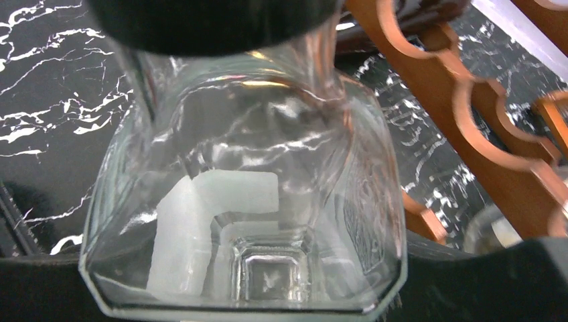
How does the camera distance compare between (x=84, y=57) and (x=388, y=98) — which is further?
(x=388, y=98)

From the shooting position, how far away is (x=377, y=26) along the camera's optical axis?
23.6 cm

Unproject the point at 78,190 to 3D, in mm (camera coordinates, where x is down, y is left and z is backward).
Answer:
(24, 189, -263)

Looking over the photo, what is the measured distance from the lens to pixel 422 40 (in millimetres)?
432

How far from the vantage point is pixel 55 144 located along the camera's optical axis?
276mm

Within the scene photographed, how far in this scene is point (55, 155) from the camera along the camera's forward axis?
272mm

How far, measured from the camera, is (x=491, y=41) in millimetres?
481

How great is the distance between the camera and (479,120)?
39.9 centimetres

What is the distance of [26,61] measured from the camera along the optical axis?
1.001 feet

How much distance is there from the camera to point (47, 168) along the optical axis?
10.49 inches

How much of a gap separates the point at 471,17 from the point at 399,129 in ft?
1.008

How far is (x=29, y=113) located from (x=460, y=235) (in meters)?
0.468

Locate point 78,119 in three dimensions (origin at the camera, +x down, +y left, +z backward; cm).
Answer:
(-4.5, 20.8, -29.0)

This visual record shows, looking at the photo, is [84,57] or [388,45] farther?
[84,57]

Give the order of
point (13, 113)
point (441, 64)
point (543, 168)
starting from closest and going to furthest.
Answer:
point (543, 168) → point (441, 64) → point (13, 113)

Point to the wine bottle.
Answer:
(248, 201)

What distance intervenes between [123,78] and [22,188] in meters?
0.143

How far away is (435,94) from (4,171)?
0.370 metres
